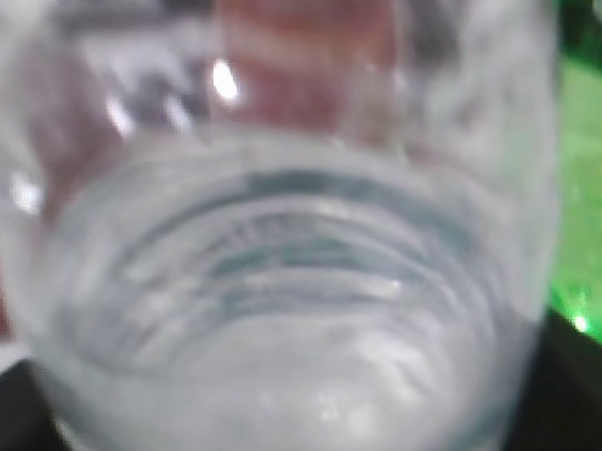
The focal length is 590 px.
Point (505, 370) and point (571, 152): which one is nearer to the camera? Reply in plain English. The closer one is point (505, 370).
camera-to-point (590, 295) minus camera-to-point (597, 444) (mm)? Reply in plain English. Estimated 71 millimeters.
What distance is point (541, 327) from the camera at (mm)? Reply in plain English. Point (541, 327) sits about 95 millimeters away.
